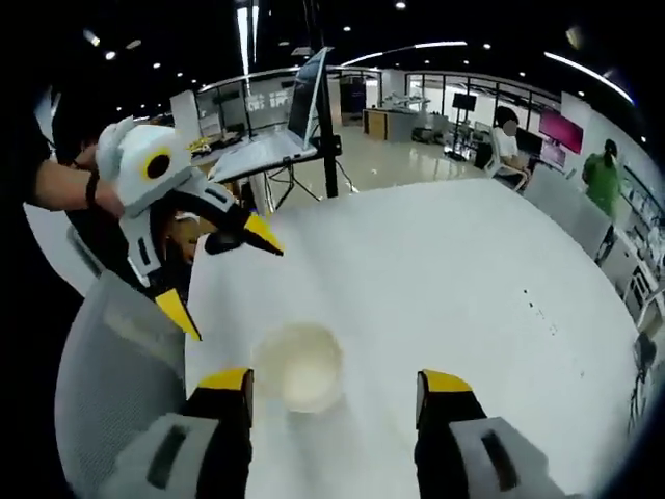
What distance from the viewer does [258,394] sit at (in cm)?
22.8

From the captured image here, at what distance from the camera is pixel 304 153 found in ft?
1.37

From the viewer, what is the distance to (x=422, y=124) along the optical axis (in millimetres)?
3656

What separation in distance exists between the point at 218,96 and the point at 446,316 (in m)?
6.29

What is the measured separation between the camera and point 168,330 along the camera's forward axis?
28.8 centimetres

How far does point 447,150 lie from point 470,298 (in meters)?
4.45

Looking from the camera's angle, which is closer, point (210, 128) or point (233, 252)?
point (233, 252)

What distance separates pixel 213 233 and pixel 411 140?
4.83 metres

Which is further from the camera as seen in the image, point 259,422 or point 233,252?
point 233,252

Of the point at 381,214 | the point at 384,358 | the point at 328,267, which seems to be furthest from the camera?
the point at 381,214

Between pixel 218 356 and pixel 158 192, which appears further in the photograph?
pixel 218 356

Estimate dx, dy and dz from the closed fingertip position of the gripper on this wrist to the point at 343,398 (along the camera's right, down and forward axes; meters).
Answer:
(0.001, 0.101, 0.098)

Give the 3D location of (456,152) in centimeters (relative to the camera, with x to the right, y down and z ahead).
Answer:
(240.9, -225.2, 333.4)

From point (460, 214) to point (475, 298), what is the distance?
301mm

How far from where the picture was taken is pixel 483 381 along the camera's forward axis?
0.706 feet

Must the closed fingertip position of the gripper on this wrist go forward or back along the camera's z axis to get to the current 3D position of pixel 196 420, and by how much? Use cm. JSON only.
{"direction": "back", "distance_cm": 7.8}

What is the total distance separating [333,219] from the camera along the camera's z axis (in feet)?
1.64

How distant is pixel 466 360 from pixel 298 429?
9.28 inches

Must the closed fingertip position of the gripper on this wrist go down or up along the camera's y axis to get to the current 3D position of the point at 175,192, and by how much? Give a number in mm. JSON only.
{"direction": "up", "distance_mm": 128}

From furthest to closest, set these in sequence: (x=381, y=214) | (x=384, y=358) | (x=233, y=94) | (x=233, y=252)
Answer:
(x=233, y=94) → (x=381, y=214) → (x=233, y=252) → (x=384, y=358)

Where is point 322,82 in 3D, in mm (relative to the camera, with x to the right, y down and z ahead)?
(-29, -488, 422)

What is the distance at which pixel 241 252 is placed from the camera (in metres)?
0.43

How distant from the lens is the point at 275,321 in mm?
309

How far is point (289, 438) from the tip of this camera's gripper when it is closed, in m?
0.17

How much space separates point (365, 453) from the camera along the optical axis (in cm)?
17.4

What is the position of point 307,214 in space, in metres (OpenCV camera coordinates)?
(-0.066, -0.131, 0.528)

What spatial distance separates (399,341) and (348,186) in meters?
2.28
